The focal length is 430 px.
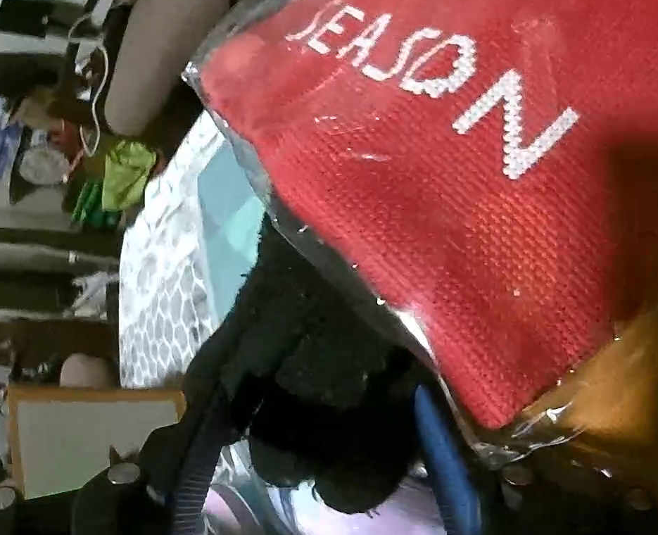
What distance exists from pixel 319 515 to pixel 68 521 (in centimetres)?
10.2

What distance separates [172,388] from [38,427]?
4.79 inches

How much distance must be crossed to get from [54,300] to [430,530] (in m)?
1.566

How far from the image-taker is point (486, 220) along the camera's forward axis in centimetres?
7.4

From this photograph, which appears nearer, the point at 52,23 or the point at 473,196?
the point at 473,196

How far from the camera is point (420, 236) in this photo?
0.078 metres

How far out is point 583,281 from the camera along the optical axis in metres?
0.065

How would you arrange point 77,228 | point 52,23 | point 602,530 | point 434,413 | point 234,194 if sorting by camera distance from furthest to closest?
point 77,228 → point 52,23 → point 234,194 → point 434,413 → point 602,530

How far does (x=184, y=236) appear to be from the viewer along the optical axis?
1.322 ft

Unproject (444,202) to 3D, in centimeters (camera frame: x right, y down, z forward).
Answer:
(2.1, -1.2, 7.8)

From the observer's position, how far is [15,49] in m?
1.260

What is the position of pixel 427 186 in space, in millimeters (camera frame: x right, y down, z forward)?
(19, -15, 80)

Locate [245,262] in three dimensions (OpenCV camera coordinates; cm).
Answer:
(-5.7, -0.3, 29.2)

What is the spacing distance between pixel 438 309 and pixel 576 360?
2.7 centimetres

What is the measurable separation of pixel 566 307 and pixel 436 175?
0.034 metres

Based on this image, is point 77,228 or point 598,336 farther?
point 77,228

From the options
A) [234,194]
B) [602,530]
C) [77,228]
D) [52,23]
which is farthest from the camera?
[77,228]

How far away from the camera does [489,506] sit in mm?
68

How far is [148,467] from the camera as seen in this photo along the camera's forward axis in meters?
0.075

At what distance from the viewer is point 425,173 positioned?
0.081 meters

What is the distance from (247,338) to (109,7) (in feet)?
4.884

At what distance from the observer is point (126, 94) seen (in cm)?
90.6

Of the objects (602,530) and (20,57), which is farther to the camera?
(20,57)
